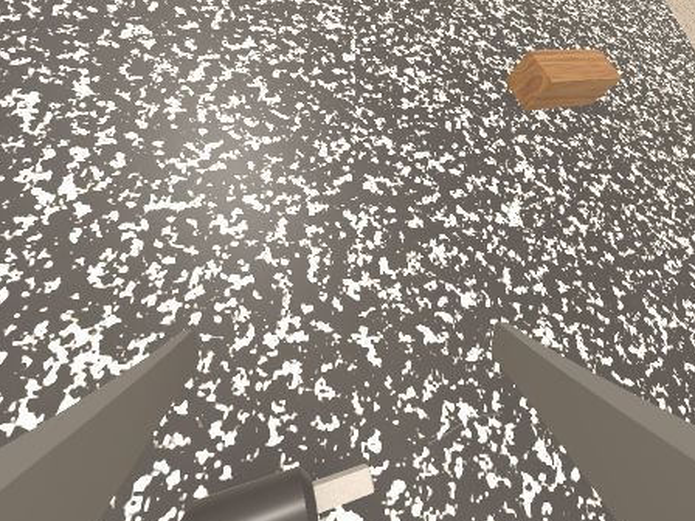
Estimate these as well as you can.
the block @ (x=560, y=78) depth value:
17.6 centimetres
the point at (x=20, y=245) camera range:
9.5 centimetres
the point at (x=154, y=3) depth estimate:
14.9 centimetres
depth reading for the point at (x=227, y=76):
14.2 centimetres
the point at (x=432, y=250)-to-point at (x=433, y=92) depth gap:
4.3 centimetres
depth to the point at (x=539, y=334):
13.1 centimetres
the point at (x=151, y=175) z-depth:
11.4 centimetres
